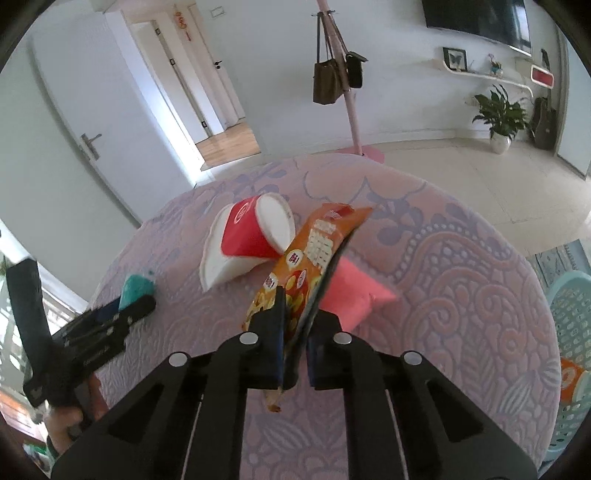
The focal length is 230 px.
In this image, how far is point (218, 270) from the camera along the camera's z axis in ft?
0.569

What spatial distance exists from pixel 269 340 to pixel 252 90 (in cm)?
157.2

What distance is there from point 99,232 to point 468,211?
1538 mm

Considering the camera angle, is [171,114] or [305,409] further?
[171,114]

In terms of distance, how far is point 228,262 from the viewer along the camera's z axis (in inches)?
6.67

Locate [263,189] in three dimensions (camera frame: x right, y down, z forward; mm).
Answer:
(-35, -56, 249)

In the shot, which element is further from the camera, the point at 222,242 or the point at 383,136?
the point at 383,136

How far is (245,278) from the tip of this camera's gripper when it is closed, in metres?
0.069

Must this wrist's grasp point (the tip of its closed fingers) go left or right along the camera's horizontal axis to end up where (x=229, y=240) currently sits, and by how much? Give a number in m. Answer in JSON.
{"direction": "left", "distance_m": 0.052}

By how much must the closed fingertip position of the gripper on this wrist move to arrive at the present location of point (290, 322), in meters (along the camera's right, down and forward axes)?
(-0.003, 0.000, -0.033)

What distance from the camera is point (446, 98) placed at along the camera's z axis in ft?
3.583

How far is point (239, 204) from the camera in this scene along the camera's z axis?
192mm

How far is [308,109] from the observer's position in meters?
1.331

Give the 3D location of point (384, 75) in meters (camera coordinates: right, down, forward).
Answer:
(0.572, -1.050, 1.079)

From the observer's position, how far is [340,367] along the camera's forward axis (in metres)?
0.068

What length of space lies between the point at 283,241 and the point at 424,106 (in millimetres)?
1663

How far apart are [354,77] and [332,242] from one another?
125.3 centimetres

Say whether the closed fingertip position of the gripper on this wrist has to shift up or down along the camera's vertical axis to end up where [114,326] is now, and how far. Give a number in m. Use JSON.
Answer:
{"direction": "down", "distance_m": 0.030}

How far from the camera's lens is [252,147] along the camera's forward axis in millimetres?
2024

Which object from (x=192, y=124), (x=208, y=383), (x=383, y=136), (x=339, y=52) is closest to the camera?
(x=208, y=383)

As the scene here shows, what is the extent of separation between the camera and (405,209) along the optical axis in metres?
0.175

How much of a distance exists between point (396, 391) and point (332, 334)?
0.113ft

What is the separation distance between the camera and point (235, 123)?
2.732 m

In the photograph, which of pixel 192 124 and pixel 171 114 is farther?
pixel 192 124

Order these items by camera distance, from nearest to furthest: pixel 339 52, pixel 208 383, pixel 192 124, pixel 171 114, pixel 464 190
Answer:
1. pixel 208 383
2. pixel 339 52
3. pixel 464 190
4. pixel 171 114
5. pixel 192 124

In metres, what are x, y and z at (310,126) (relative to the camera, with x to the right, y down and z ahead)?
(0.106, -0.786, 1.437)

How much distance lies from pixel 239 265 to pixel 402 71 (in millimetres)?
1574
